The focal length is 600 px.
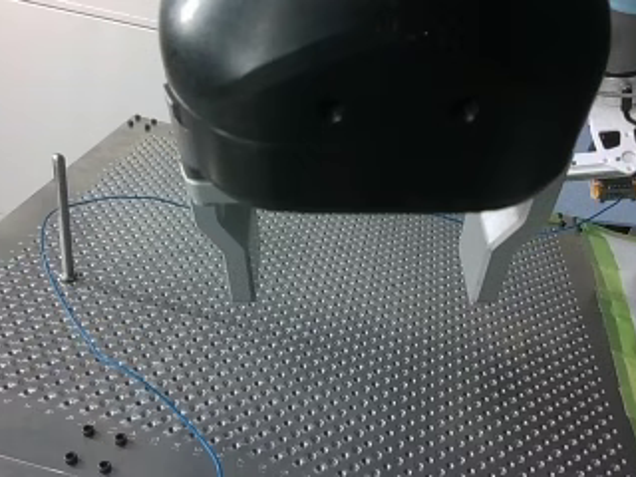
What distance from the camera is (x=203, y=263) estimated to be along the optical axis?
77.4 cm

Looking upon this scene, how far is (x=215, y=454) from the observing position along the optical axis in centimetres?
53.8

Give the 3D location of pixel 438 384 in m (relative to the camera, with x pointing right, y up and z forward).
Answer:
(0.132, -0.161, 0.661)

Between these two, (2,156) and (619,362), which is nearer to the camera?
(619,362)

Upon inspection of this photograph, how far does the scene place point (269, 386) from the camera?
2.020 feet

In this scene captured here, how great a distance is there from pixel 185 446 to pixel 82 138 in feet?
4.455

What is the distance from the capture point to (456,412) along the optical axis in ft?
2.068

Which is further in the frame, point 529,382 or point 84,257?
point 84,257

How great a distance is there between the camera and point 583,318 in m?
0.814

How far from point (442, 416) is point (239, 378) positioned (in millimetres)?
214

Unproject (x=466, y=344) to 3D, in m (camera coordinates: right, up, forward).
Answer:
(0.179, -0.129, 0.726)

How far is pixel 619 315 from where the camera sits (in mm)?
839

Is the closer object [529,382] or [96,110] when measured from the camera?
[529,382]

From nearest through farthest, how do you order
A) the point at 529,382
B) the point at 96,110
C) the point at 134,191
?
the point at 529,382 < the point at 134,191 < the point at 96,110

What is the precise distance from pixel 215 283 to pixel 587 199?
0.705m

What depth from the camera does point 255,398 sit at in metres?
0.599

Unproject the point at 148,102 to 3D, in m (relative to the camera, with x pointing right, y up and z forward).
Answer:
(-0.446, 0.357, 1.603)

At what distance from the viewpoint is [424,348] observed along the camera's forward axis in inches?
27.79

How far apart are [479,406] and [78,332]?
433 millimetres

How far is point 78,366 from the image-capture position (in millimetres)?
595

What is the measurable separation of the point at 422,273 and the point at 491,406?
23.8cm

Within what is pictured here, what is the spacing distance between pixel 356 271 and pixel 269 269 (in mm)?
120

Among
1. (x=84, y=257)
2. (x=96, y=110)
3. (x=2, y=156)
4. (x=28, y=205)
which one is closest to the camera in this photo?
(x=84, y=257)
